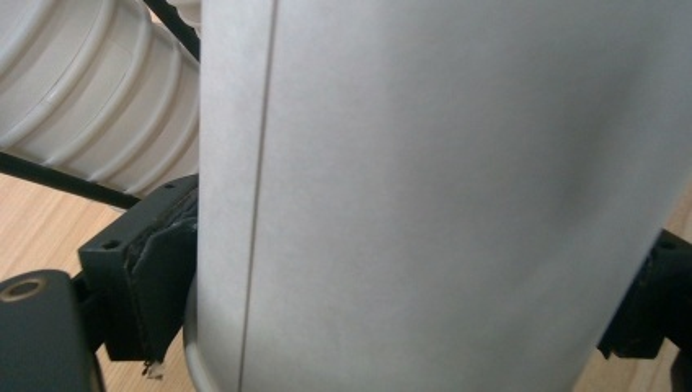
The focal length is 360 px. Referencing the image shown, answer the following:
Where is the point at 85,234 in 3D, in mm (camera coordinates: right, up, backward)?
(-181, -27, -244)

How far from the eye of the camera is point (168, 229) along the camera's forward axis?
0.240 ft

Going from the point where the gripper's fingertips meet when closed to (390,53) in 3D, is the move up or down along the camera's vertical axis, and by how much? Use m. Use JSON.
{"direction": "up", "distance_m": 0.018}

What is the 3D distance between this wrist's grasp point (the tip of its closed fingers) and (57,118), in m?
0.109

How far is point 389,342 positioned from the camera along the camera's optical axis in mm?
54

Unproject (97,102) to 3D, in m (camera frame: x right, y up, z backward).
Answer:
(-0.086, 0.032, -0.121)

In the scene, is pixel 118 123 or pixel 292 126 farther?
pixel 118 123

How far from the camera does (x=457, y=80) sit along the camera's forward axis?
0.131 ft

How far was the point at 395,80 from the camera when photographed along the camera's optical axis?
0.133 feet

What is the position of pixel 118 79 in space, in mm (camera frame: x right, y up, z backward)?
(-81, 41, -125)

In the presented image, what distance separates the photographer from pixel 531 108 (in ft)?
0.136

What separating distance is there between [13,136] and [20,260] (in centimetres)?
21.1

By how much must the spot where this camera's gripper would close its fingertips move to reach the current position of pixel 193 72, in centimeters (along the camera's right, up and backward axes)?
(-7.7, 5.6, -4.4)

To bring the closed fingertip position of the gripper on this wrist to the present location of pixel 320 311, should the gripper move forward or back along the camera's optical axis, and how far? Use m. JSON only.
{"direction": "back", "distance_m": 0.057}

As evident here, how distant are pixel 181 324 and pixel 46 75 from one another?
92 millimetres

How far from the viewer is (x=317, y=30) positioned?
1.59 inches

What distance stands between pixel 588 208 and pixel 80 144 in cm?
15.0

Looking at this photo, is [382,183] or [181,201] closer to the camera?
[382,183]

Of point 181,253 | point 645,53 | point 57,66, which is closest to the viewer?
point 645,53

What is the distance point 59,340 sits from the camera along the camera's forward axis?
0.052 m

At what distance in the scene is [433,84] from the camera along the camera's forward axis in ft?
0.132

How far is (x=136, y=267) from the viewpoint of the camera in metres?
0.066

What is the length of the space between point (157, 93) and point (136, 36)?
0.069 ft

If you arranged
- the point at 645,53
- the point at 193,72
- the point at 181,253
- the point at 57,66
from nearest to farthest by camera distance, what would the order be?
the point at 645,53
the point at 181,253
the point at 57,66
the point at 193,72

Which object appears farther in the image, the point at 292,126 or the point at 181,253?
the point at 181,253

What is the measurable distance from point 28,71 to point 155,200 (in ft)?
0.226
